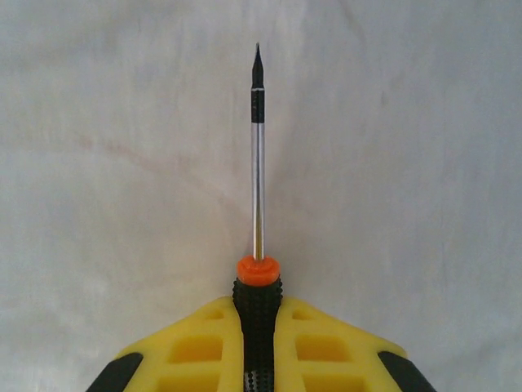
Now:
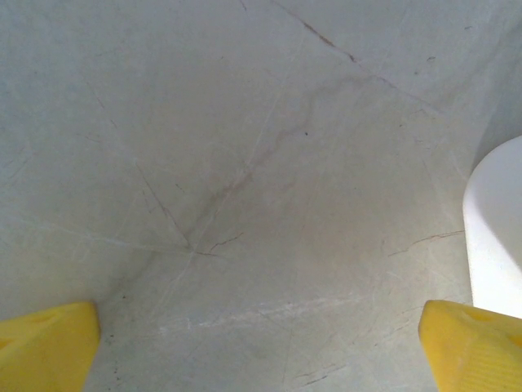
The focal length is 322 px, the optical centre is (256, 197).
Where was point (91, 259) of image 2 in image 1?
[482, 329]
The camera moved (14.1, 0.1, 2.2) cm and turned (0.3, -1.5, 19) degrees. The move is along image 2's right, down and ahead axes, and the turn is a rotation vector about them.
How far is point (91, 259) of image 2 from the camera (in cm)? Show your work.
Same point in image 1: (482, 329)
Lens distortion: small
With the camera's turn undone = (482, 329) rotated by (-0.3, 1.5, -19) degrees = (527, 250)
Parallax in x = 527 - 91 = 436 px
Pixels from centre = 527 - 256 = 271 px
Depth = (focal length · move right - pixels from centre · move ahead) / parallax = (322 · 14.1 - 271 · 2.2) / 436 = (4540.2 - 596.2) / 436 = 3944 / 436 = 9.0 cm
